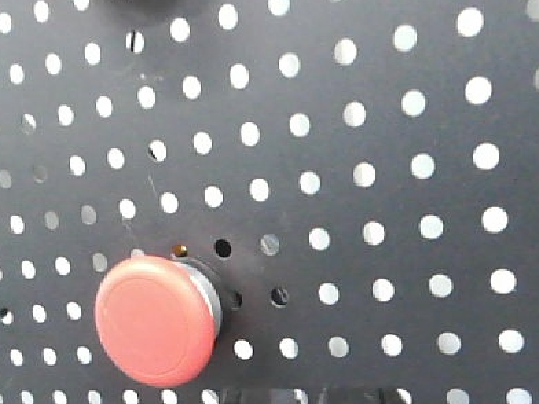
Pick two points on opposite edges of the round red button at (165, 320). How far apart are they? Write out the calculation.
Physical size: about 4.0 cm
Opposite edges: (100, 287), (215, 346)
Size in the image = sqrt((215 - 100)^2 + (346 - 287)^2) = 129 px
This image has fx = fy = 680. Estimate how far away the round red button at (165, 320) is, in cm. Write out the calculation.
Depth = focal length * physical size / size in the image = 680 * 4.0 / 129 = 21.1 cm
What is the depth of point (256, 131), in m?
0.21
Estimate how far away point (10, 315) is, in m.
0.26
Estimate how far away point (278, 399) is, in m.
0.10
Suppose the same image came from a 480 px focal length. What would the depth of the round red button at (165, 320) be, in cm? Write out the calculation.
Depth = focal length * physical size / size in the image = 480 * 4.0 / 129 = 14.9 cm
